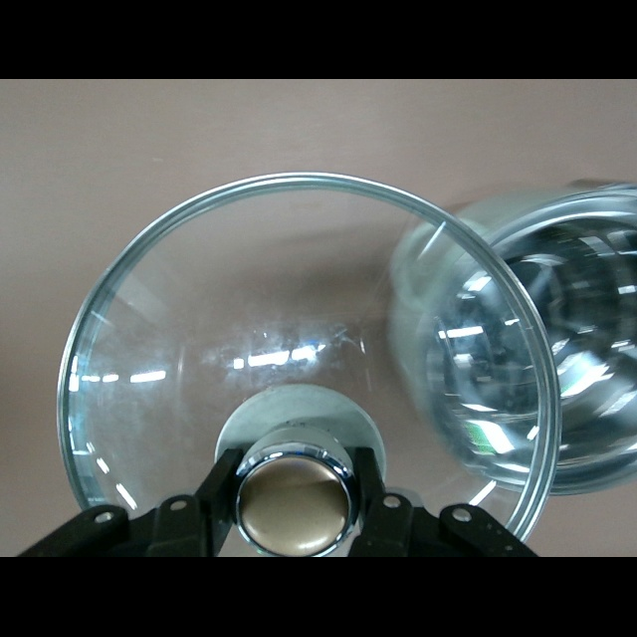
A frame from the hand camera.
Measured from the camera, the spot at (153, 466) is 23.3 cm away.
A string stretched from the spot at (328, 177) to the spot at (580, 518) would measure 52.7 cm.
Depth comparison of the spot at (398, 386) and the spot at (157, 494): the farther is the spot at (398, 386).
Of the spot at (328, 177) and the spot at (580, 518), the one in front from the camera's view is the spot at (328, 177).
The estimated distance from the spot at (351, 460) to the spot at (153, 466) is 14.4 cm.
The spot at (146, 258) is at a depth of 31.2 cm.
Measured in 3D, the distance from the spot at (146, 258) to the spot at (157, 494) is 18.3 cm.
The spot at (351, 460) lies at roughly 15.2 cm from the camera.
